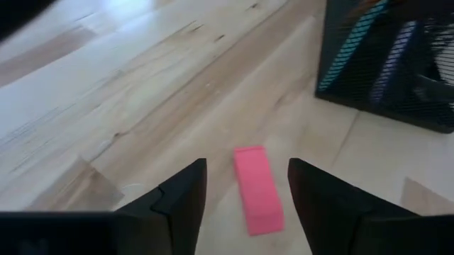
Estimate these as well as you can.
Q1. Along the approach axis only, how far from the fingertips to the pink eraser at (262, 206)? Reply in plain English.
A1. Around 11 mm forward.

Q2. What left-right and up-down translation of the end effector aligns it with the pink eraser at (262, 206), leaving depth alone? Reply in plain English.
A2. Adjust 9 mm right and 30 mm down.

